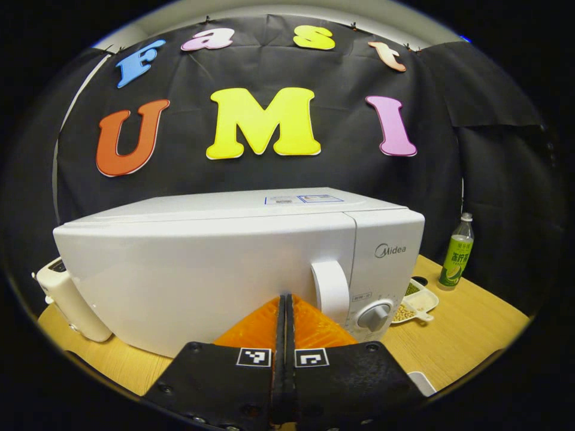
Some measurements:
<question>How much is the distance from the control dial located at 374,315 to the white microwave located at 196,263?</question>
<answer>0.168 m</answer>
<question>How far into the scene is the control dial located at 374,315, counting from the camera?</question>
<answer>0.148 m</answer>
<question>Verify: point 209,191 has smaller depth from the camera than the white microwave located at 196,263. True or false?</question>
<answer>False</answer>
